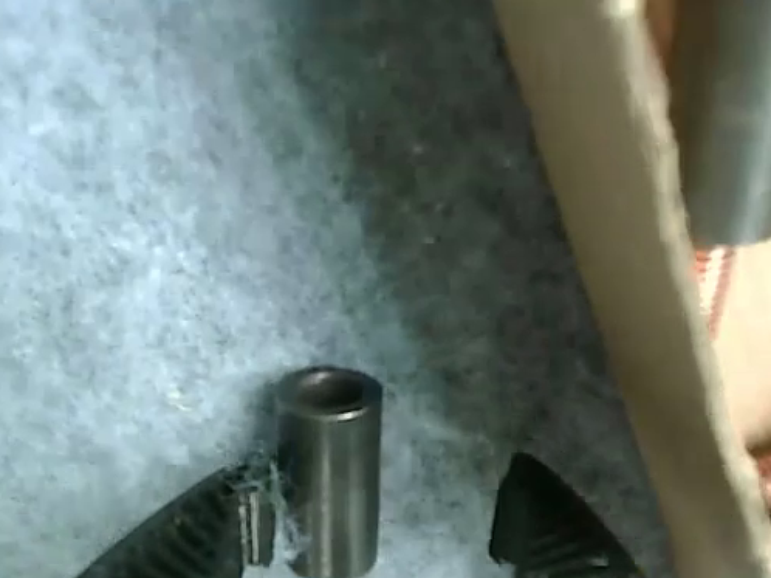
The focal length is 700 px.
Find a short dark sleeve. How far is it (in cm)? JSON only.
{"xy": [327, 493], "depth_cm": 11.0}
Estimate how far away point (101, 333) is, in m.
0.12
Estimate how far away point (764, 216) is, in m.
0.09
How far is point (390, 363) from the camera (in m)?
0.12
